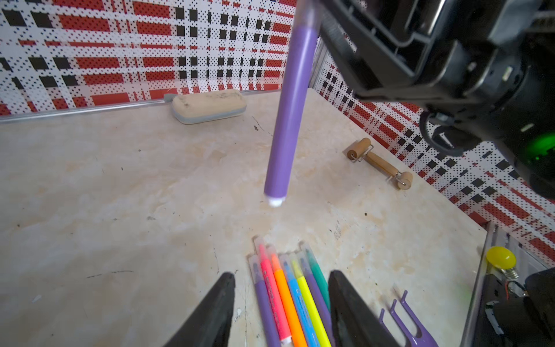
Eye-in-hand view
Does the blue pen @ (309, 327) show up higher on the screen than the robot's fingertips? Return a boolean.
False
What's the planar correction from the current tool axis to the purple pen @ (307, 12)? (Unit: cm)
right by 1.4, then up by 11.2
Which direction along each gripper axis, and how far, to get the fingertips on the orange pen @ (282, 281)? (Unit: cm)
right by 0.3, then down by 17.4, then forward by 12.5
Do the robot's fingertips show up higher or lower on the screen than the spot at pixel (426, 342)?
Higher
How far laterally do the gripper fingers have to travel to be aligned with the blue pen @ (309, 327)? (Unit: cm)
right by 3.8
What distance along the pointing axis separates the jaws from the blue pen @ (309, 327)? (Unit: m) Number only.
0.080
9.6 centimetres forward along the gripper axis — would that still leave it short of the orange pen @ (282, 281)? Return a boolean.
True
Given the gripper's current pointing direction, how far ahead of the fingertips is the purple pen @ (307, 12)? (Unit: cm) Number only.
6.5
